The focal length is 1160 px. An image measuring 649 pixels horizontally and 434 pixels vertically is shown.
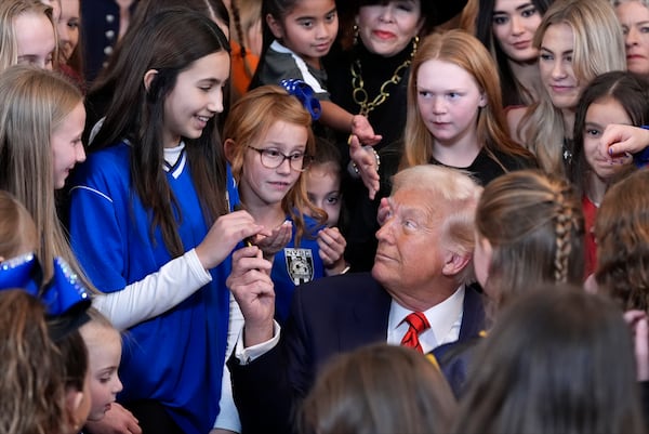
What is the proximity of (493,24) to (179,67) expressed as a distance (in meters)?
1.65

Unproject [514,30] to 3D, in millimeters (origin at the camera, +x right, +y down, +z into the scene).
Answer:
(731, -717, 4477)

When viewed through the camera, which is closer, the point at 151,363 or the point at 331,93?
the point at 151,363

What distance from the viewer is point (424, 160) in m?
3.87

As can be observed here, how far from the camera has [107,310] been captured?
3168 mm

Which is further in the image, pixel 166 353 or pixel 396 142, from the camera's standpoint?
pixel 396 142

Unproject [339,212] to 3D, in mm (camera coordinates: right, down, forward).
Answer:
(52, -15, 4141)

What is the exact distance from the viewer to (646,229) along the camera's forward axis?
2.55 meters

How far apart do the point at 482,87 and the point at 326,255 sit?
2.60 feet

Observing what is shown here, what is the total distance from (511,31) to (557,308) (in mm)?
2870

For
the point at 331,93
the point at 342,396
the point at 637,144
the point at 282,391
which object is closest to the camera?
the point at 342,396

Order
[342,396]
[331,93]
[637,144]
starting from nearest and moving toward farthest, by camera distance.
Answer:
[342,396]
[637,144]
[331,93]

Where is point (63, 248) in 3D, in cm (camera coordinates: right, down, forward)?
(-69, 8, 308)

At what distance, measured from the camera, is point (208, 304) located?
11.2 ft

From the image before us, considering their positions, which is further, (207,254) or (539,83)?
(539,83)

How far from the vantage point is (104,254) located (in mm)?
3201

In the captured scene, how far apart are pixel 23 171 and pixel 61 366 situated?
100 cm

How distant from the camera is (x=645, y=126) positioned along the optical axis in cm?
375

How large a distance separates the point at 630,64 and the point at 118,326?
230cm

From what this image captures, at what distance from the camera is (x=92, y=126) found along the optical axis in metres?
3.55

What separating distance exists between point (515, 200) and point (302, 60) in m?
1.99

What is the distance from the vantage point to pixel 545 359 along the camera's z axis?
1.72 m

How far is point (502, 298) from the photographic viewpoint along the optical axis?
2.44 m
